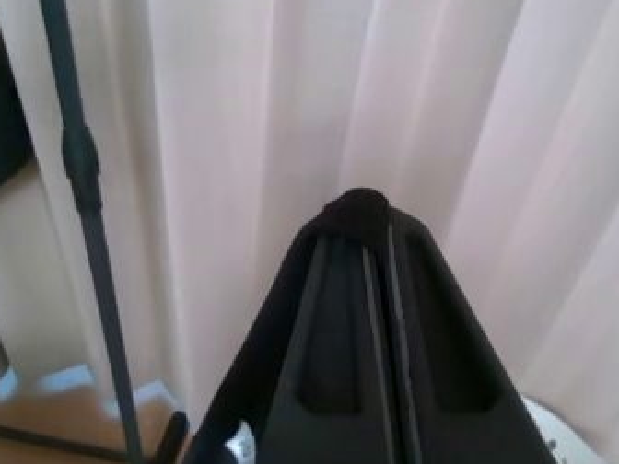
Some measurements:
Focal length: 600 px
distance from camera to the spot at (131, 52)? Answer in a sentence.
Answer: Seen from the camera, the spot at (131, 52) lies at a depth of 78.9 centimetres.
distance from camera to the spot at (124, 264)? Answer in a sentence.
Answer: Seen from the camera, the spot at (124, 264) lies at a depth of 104.0 centimetres.
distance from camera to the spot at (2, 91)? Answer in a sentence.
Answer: Seen from the camera, the spot at (2, 91) lies at a depth of 79.3 centimetres.
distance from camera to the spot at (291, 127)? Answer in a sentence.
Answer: Seen from the camera, the spot at (291, 127) lies at a depth of 80.2 centimetres.
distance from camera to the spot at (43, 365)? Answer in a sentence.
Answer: Seen from the camera, the spot at (43, 365) lies at a depth of 124.1 centimetres.
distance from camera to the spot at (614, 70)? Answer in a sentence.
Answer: Seen from the camera, the spot at (614, 70) lies at a depth of 63.8 centimetres.
